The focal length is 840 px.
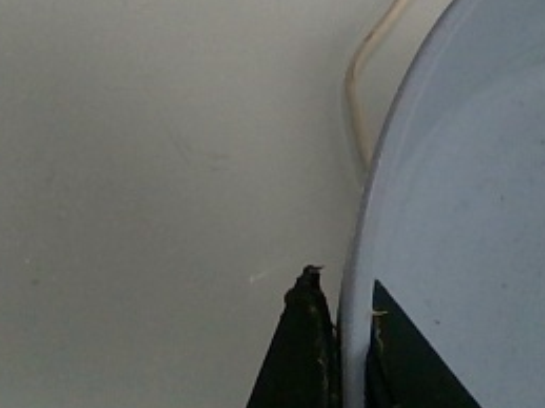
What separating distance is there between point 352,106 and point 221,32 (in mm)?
89

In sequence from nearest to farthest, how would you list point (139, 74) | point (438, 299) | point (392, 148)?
1. point (392, 148)
2. point (438, 299)
3. point (139, 74)

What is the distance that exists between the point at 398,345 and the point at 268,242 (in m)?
0.350

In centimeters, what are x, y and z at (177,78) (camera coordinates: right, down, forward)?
(-5.1, -6.7, 44.1)

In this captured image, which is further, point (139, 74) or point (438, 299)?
point (139, 74)

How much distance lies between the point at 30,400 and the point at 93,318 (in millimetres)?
44

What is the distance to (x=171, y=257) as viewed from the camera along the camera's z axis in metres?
0.404

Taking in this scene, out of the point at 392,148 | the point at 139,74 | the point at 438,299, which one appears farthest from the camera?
the point at 139,74

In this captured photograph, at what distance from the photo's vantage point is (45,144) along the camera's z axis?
0.389 m

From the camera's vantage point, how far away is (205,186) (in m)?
0.428

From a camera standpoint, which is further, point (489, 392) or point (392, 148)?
point (489, 392)

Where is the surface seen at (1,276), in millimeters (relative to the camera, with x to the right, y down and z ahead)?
(-115, 30, 357)

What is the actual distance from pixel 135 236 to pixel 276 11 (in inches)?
6.94

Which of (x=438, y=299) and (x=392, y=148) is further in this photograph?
(x=438, y=299)

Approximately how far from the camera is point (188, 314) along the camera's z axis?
398mm

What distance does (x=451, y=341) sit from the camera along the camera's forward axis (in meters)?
0.119

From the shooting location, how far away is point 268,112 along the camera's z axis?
18.31 inches

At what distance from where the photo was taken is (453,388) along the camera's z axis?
0.082 m

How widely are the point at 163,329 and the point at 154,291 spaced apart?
1.8 cm

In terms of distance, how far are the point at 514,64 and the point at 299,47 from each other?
0.363 metres

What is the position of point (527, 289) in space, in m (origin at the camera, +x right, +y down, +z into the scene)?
(0.038, 0.012, 0.129)

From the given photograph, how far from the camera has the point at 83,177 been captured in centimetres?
39.2

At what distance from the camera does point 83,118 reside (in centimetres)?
40.5
